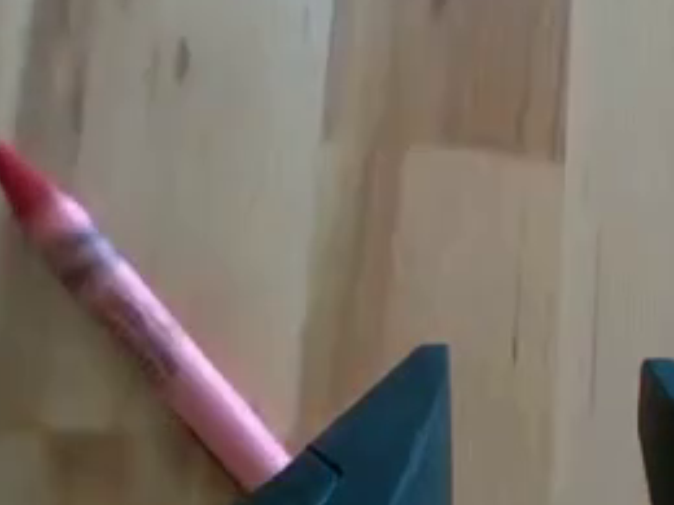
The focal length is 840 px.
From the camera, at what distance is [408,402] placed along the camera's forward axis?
0.087 m

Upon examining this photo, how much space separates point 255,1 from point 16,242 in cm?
5.2

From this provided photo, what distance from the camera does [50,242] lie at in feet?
0.422

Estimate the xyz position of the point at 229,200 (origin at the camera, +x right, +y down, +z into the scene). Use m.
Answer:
(-0.016, -0.008, 0.135)

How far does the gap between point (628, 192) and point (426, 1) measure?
0.050 meters

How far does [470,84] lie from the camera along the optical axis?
145 mm

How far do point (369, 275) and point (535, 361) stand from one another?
0.106ft

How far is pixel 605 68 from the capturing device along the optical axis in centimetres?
15.1

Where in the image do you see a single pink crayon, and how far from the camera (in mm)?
(136,319), 129 mm

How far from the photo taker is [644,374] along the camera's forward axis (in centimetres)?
10.0

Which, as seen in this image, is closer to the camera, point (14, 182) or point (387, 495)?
point (387, 495)

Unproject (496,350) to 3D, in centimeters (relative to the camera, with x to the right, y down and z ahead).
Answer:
(2.7, 1.7, 14.1)

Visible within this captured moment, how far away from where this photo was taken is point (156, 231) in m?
0.133

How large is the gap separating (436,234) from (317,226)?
20 millimetres

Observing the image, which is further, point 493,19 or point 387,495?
point 493,19

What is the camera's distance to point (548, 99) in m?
0.148

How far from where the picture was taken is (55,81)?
0.133m

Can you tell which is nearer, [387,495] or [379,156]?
[387,495]
